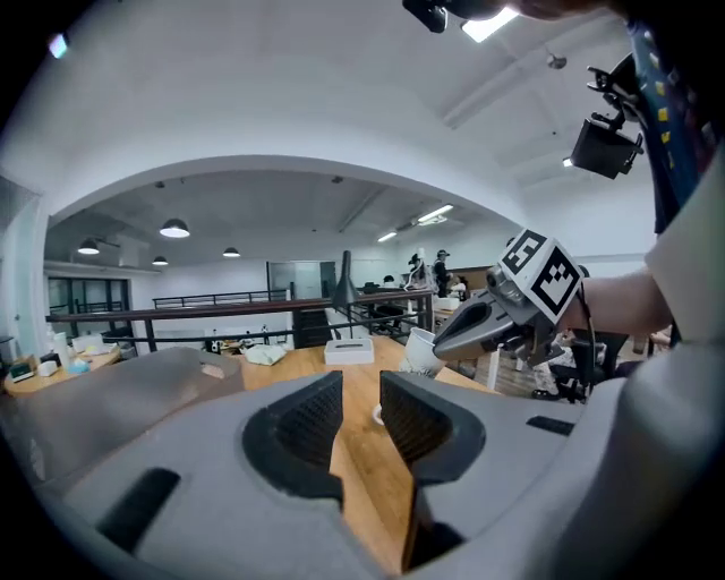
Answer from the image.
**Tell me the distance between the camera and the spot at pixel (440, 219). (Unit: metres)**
approximately 4.26m

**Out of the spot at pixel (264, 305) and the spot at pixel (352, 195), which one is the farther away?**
the spot at pixel (352, 195)

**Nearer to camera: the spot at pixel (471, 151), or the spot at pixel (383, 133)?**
the spot at pixel (383, 133)

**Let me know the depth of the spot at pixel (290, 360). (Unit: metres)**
approximately 0.74m

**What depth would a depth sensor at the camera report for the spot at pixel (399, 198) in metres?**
approximately 4.38m

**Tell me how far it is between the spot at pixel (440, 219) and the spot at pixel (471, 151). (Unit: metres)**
approximately 2.27m

